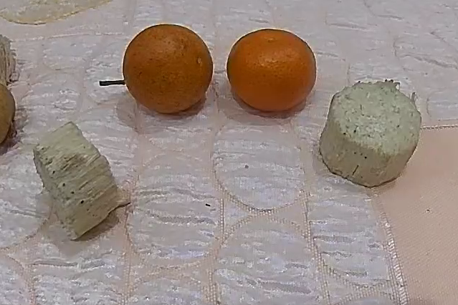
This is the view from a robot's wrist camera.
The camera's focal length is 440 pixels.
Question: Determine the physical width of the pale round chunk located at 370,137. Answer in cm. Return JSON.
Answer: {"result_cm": 3.0}

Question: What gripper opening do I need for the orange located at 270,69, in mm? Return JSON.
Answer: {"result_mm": 32}

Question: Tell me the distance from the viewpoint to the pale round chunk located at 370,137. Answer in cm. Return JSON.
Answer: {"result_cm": 13.2}

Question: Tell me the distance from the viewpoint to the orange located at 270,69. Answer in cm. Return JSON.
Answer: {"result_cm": 14.9}

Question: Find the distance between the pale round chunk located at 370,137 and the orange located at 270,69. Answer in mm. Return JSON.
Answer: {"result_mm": 43}

